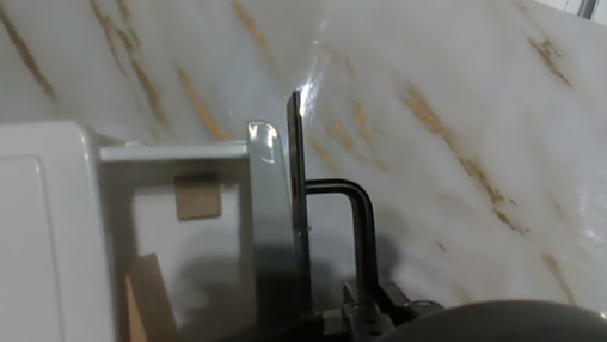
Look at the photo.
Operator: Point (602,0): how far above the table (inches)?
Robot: 0.0 inches
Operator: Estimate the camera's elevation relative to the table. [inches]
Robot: 14.6 inches
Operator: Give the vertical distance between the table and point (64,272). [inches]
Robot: 7.9 inches
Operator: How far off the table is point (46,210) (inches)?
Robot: 7.9 inches
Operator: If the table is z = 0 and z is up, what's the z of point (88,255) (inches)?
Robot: 7.8 inches
